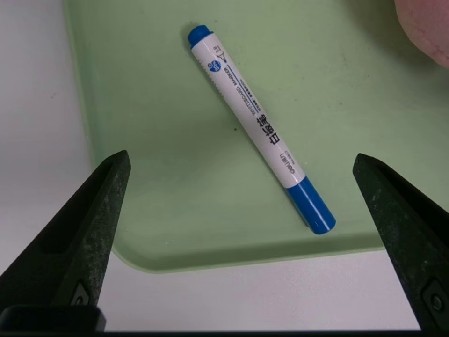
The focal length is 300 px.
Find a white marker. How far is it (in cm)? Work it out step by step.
Location: (253, 123)
Edges: (193, 28), (329, 232)
Apparent span = √((329 − 193)² + (232 − 28)²) = 245 px
Physical span ≈ 14.6 cm
Distance = focal length × physical span / apparent span = 300 × 14.6 / 245 = 17.9 cm
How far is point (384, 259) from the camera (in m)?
0.216
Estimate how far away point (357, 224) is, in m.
0.207
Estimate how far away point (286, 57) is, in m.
0.183
